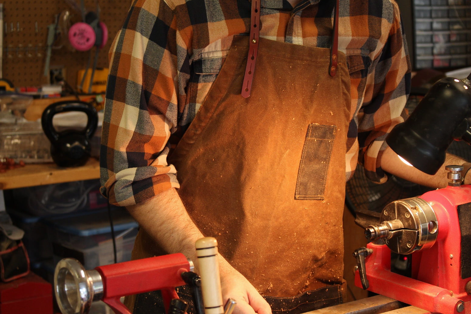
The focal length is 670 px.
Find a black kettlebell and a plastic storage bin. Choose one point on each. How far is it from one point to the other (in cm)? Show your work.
Black kettlebell: at (69, 138), depth ~ 248.1 cm
Plastic storage bin: at (92, 237), depth ~ 264.9 cm
Gap in the image plane ~ 38.8 cm
Depth gap = 264.9 - 248.1 = 16.8 cm
Total distance = sqrt(gap in the image plane**2 + depth gap**2) = sqrt(38.8**2 + 16.8**2) = 42.3 cm
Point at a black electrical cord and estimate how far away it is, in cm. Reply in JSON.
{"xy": [112, 233], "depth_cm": 260.9}
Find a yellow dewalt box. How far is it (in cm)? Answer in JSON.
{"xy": [96, 80], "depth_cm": 314.1}
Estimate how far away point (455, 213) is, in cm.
165.1
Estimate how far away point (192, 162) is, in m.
1.792
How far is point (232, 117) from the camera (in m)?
1.757
